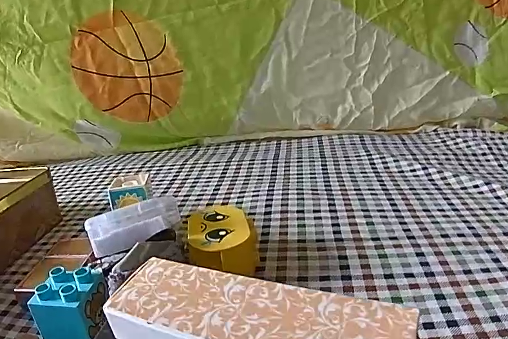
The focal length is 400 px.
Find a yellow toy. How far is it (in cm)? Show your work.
Location: (220, 233)
Edge pixels: (188, 242), (256, 239)
Size in pixels = √((256 − 188)² + (242 − 239)²) = 68 px
Physical size ≈ 4.0 cm
Depth = focal length × physical size / size in pixels = 400 × 4.0 / 68 = 23.5 cm
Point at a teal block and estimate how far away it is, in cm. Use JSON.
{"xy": [66, 303], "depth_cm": 16.7}
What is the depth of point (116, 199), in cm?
30.1
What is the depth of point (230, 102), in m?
0.506
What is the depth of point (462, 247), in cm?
25.7
